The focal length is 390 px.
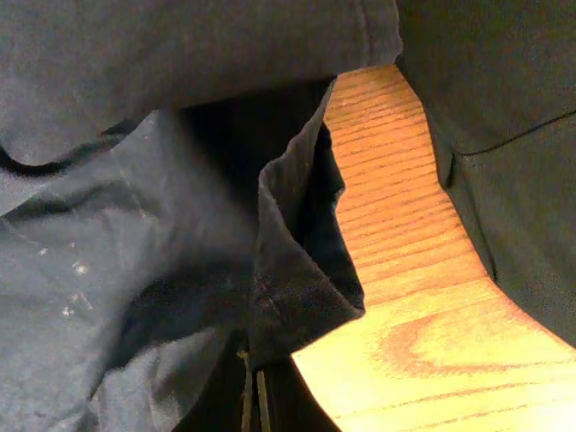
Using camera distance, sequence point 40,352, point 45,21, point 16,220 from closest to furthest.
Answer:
point 45,21
point 16,220
point 40,352

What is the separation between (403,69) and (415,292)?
0.116 m

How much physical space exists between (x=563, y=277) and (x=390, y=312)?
0.318 ft

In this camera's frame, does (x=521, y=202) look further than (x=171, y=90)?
Yes

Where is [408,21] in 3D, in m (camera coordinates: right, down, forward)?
(0.052, -0.085, 0.175)

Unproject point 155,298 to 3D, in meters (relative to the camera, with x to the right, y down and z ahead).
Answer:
(-0.068, 0.042, 0.195)

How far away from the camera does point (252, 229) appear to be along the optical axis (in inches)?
7.23

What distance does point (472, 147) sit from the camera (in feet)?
0.645

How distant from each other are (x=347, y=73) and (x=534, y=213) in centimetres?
12.3

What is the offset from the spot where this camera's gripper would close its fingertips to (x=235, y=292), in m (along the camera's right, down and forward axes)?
(-0.016, 0.003, 0.094)

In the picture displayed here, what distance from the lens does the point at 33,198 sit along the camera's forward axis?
17.1 cm

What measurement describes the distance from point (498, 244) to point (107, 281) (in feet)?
0.669

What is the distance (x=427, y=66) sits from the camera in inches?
7.15

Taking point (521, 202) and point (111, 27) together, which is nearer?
point (111, 27)

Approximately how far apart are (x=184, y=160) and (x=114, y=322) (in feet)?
0.309

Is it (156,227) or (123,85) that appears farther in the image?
(156,227)

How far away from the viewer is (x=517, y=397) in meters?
0.254

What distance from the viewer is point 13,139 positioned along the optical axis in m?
0.162

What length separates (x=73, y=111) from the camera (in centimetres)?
16.4

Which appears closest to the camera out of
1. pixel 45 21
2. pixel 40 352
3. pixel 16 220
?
pixel 45 21

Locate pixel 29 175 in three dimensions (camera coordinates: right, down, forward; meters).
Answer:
(-0.118, -0.018, 0.166)

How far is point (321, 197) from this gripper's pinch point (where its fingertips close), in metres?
0.097

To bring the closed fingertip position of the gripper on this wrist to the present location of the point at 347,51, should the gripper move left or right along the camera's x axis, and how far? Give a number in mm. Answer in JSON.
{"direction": "right", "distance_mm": 35}

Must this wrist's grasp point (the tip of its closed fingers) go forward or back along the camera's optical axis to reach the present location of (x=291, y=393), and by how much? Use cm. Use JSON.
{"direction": "back", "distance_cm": 3.2}

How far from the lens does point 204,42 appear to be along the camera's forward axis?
0.162m

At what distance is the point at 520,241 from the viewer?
0.711 ft

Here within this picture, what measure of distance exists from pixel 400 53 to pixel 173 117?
105mm
